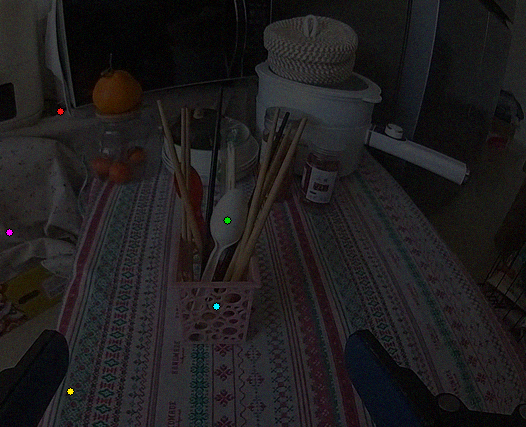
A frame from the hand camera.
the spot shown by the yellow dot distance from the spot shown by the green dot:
23 centimetres
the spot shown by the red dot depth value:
57 centimetres
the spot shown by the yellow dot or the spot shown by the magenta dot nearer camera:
the spot shown by the yellow dot
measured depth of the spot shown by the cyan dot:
29 centimetres
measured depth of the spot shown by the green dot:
30 centimetres
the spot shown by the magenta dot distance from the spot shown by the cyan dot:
52 centimetres
